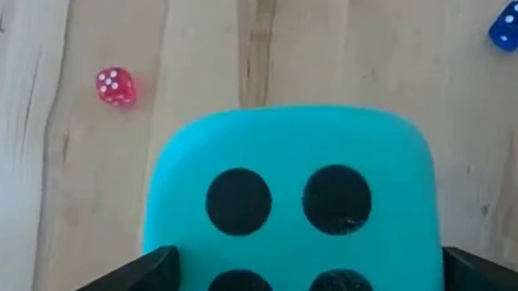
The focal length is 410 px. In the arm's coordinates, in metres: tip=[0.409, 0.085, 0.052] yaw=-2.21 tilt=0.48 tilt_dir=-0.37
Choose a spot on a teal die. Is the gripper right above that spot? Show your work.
Teal die: pixel (292, 198)
Spot straight below the gripper: (310, 262)
Offset right in the picture: about -0.004 m
Offset up in the picture: about 0.017 m
Picture right, in the arm's axes = (cos(yaw), sin(yaw)) = (cos(-2.21), sin(-2.21)) = (-0.597, -0.803)
Picture up, in the arm's axes = (-sin(yaw), cos(yaw)) = (0.803, -0.597)
Move = offset right * picture right + offset up * picture up = -0.004 * (-0.597, -0.803) + 0.017 * (0.803, -0.597) = (0.016, -0.007) m
New position = tip + move = (0.409, 0.085) + (0.016, -0.007) = (0.425, 0.078) m
Length of the move = sqrt(0.016^2 + (-0.007)^2) = 0.017 m
Lined up (within 0.02 m)? 0.017 < 0.02, so yes
